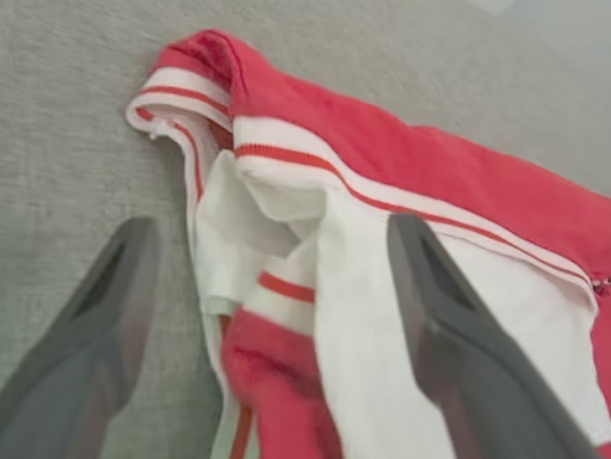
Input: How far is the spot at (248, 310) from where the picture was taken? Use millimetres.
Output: 147mm
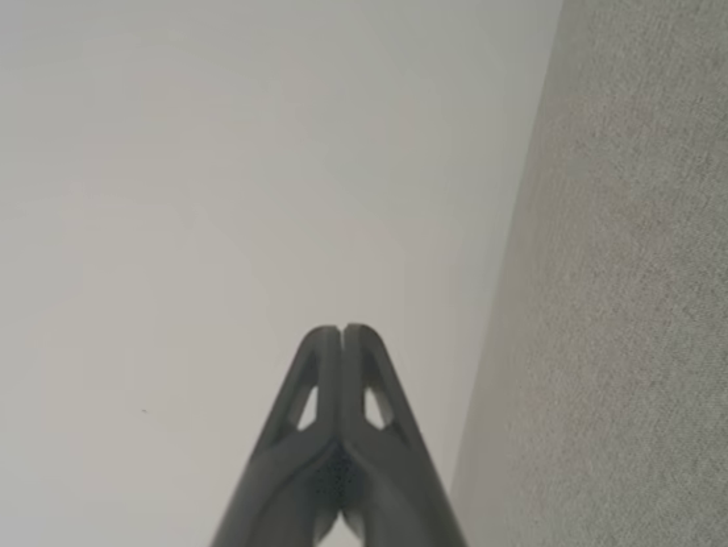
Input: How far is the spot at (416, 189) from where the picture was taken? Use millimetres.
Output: 603mm
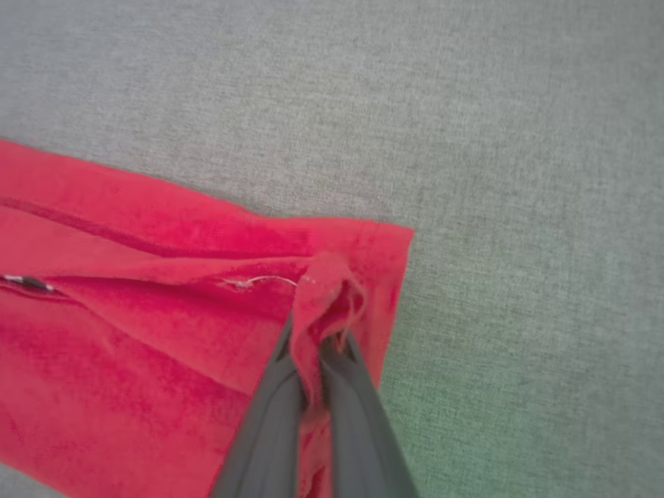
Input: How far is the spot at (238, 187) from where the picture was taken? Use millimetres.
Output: 150mm
